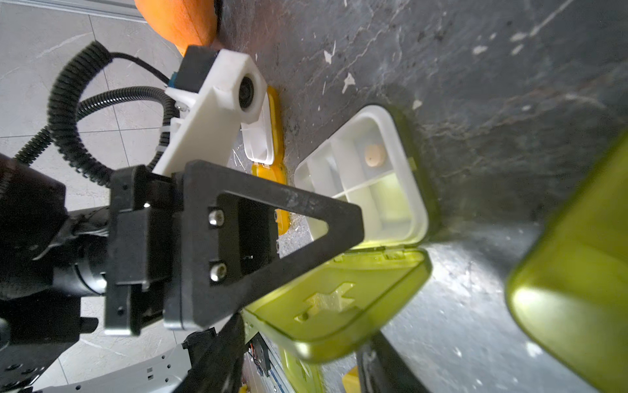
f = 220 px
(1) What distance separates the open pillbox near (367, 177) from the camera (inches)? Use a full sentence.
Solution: Seen from the camera, the open pillbox near (367, 177) lies at a depth of 5.1 in.
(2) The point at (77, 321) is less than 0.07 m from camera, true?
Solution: no
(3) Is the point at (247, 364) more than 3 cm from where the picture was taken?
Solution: yes
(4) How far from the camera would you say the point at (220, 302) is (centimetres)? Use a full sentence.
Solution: Looking through the camera, the point at (220, 302) is about 8.9 cm away.
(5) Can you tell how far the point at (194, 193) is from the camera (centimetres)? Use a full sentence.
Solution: The point at (194, 193) sits 9.0 cm from the camera.
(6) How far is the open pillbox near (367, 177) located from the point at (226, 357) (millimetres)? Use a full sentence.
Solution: The distance separating the open pillbox near (367, 177) and the point at (226, 357) is roughly 104 mm.
